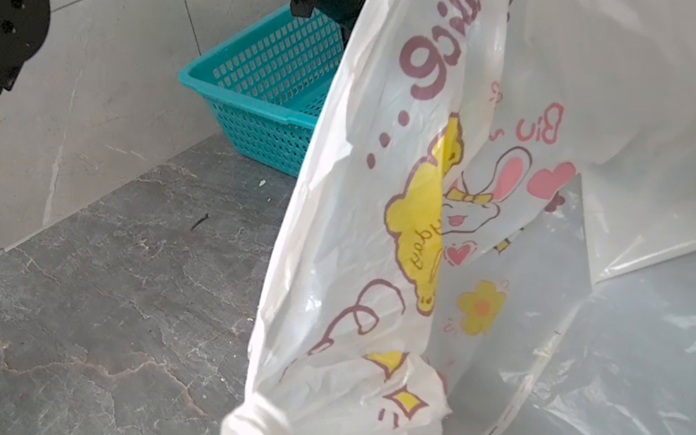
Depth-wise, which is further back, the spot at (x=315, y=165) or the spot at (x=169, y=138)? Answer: The spot at (x=169, y=138).
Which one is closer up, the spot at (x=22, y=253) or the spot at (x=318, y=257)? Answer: The spot at (x=318, y=257).
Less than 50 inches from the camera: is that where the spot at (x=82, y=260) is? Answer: Yes.
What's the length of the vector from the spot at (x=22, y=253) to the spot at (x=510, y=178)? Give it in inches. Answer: 20.8 inches.
